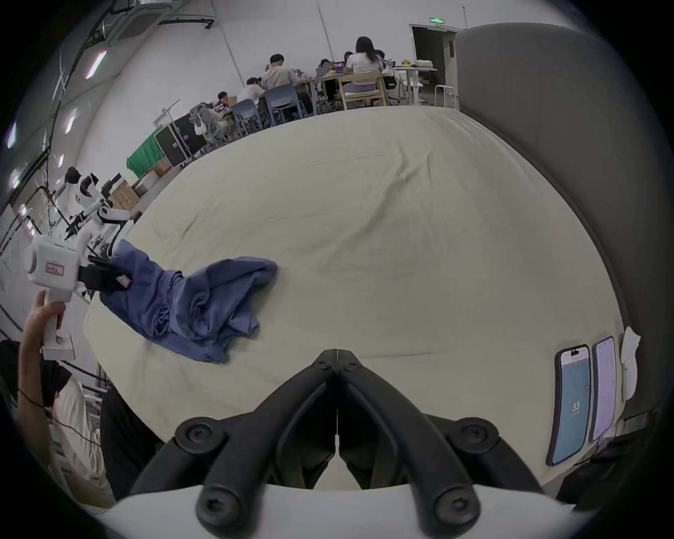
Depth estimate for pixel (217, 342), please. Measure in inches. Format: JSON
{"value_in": 9.6}
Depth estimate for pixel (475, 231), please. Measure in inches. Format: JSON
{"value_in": 10.8}
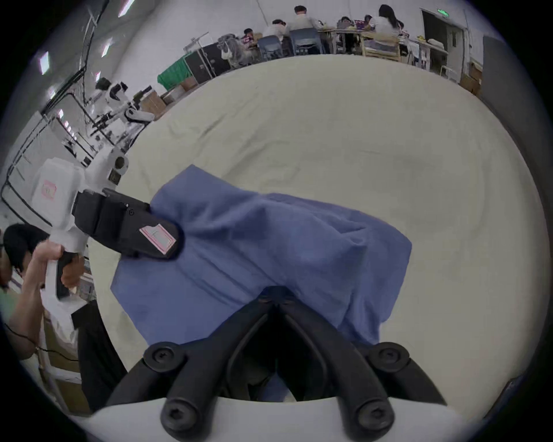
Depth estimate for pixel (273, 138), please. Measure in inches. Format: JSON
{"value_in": 9.3}
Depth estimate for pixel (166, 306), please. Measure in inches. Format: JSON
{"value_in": 6.0}
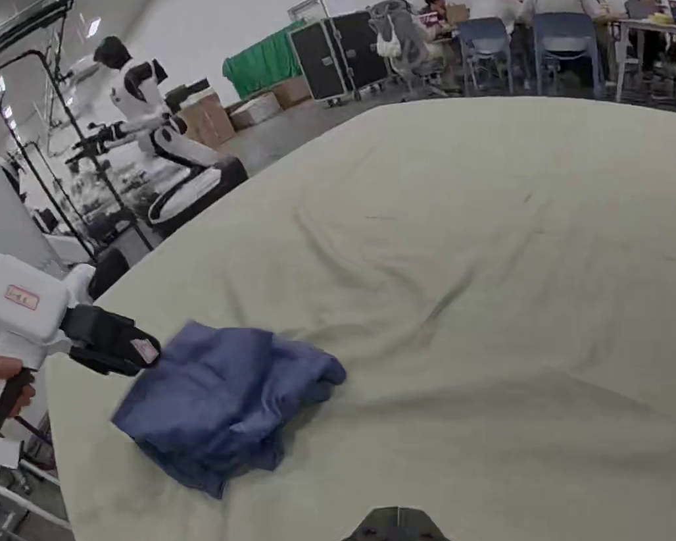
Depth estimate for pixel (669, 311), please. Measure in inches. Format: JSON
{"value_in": 10.5}
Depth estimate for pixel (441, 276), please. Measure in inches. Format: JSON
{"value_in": 16.9}
